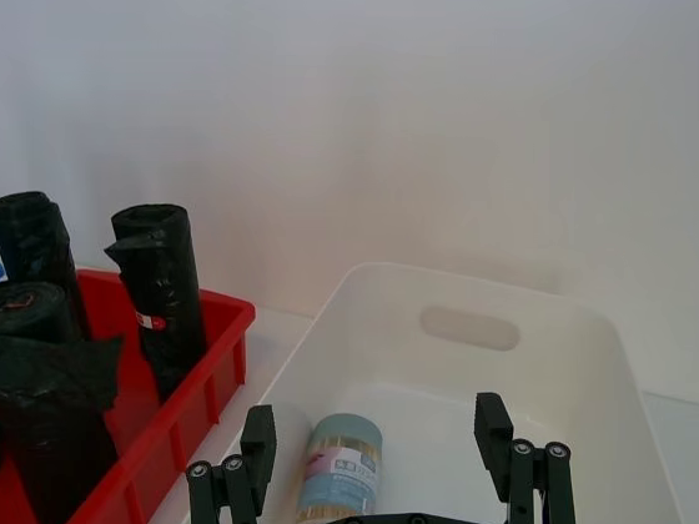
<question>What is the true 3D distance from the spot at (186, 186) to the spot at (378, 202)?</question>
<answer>approximately 19.4 cm</answer>
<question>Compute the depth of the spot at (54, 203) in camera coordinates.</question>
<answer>approximately 34.8 cm</answer>
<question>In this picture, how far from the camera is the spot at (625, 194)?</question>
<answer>approximately 36.6 cm</answer>
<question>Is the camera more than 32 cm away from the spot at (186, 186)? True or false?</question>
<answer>true</answer>
